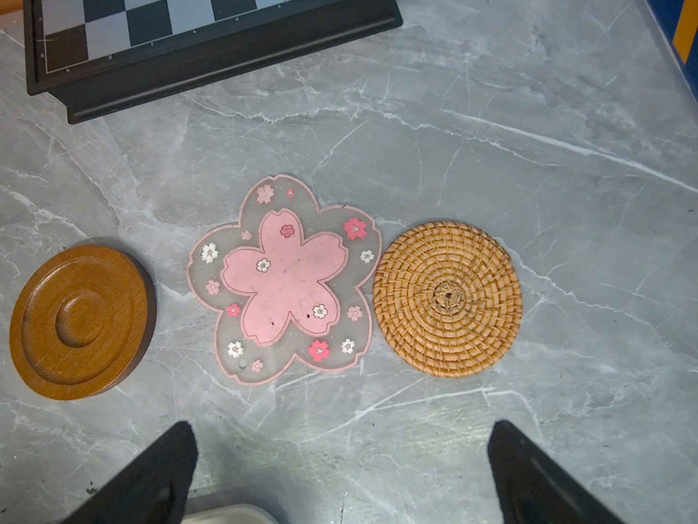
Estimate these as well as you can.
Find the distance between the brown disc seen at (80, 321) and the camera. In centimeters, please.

23.9 centimeters

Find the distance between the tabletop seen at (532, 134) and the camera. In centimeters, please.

25.9 centimeters

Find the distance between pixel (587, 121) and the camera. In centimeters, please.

26.0 centimeters

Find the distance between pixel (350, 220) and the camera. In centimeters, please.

24.8 centimeters

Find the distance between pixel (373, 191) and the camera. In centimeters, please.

25.5 centimeters

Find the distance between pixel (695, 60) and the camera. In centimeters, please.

30.8 centimeters

